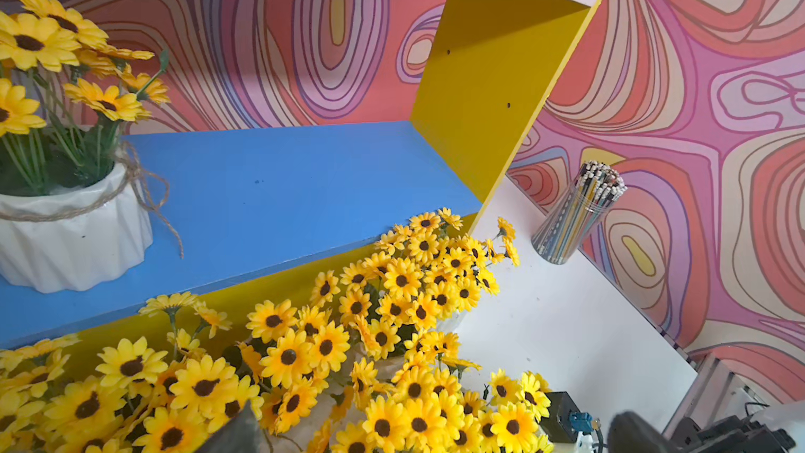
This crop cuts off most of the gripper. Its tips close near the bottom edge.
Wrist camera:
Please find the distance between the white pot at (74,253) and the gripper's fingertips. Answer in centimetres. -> 27.4 centimetres
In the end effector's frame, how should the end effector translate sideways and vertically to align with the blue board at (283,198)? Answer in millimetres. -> Left 160 millimetres, down 57 millimetres
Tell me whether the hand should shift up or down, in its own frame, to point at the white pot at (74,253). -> Down
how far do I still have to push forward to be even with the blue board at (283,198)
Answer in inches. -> 11.6 inches
